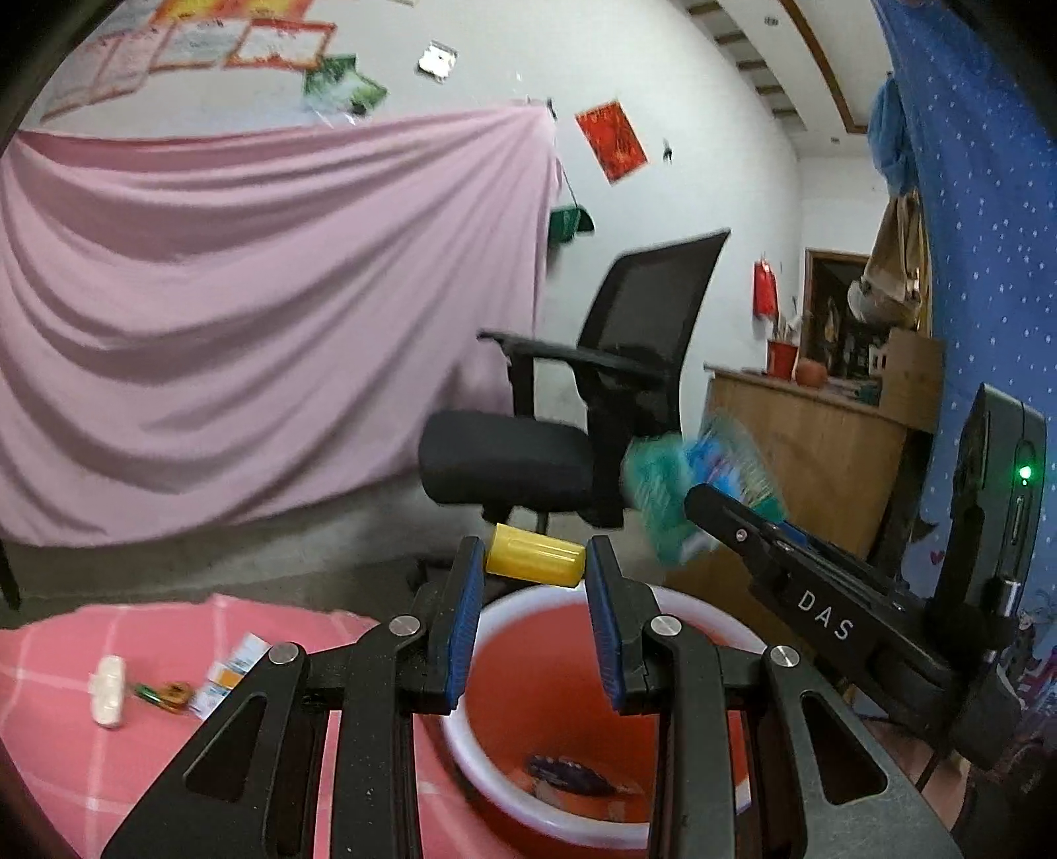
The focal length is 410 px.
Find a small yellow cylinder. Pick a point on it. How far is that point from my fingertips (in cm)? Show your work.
Where the fingertips would meet: at (530, 551), depth: about 13.1 cm
Small yellow cylinder: at (535, 562), depth: about 11.8 cm
Ahead = object depth - fingertip depth = 11.8 - 13.1 = -1.3 cm
Right of the fingertips: about 0.2 cm
Down from the fingertips: about 0.0 cm
Distance = sqrt(ahead^2 + right^2 + down^2) = sqrt((-1.3)^2 + 0.2^2 + 0.0^2) = 1.3 cm
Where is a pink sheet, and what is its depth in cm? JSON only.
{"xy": [231, 317], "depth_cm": 67.7}
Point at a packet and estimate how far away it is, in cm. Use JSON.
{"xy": [682, 486], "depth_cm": 17.5}
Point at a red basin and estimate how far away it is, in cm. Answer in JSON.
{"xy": [562, 650], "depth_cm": 36.0}
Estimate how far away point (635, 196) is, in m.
1.405
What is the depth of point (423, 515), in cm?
120.2
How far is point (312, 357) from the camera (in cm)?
84.5
